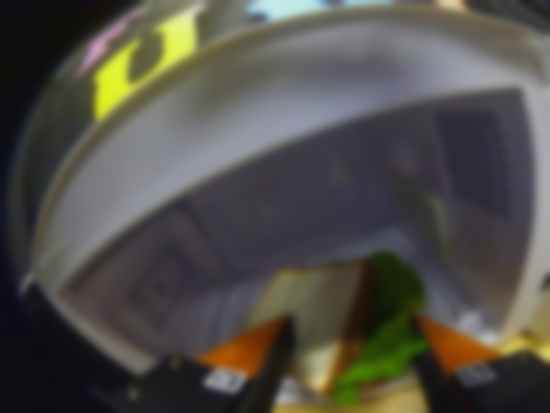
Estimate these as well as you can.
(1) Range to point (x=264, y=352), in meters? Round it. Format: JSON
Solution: {"answer_m": 0.08}
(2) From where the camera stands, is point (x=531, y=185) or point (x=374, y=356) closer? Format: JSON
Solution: {"answer": "point (x=531, y=185)"}
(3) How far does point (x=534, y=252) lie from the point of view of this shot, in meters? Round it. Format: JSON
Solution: {"answer_m": 0.05}
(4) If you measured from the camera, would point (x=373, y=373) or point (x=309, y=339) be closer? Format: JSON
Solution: {"answer": "point (x=373, y=373)"}
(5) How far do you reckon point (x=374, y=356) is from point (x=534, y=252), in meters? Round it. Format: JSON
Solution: {"answer_m": 0.10}
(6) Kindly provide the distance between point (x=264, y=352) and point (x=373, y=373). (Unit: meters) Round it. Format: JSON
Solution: {"answer_m": 0.06}
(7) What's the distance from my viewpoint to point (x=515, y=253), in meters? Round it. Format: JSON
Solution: {"answer_m": 0.06}
